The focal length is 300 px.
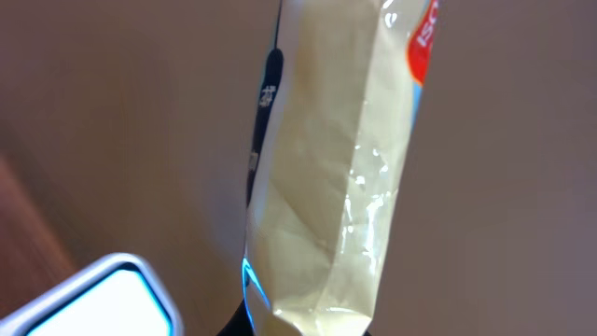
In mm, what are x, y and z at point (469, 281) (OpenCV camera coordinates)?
(165, 108, 284)

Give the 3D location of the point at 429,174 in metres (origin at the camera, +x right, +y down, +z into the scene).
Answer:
(0.123, 0.006, 0.276)

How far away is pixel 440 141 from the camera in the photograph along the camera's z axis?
0.897 ft

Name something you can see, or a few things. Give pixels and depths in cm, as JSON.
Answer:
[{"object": "cream snack packet", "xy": [337, 160], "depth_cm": 6.2}, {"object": "white scanner", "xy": [93, 299], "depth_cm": 18.7}]

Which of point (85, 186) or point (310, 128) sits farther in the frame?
point (85, 186)

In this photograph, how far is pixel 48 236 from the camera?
0.262m

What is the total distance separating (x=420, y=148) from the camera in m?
0.275

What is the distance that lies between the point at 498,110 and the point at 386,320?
0.723ft

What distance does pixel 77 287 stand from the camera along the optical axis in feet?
0.598

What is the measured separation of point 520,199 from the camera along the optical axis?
27.8 cm

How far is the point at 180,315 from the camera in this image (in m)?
0.291

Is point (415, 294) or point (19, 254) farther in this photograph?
point (415, 294)

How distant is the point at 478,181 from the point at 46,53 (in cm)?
40.4

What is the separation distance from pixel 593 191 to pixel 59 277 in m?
0.482

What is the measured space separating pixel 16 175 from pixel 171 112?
0.142 meters

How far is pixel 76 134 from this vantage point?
0.273 meters

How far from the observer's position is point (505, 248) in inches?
11.08

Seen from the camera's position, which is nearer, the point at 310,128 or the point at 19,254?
the point at 310,128
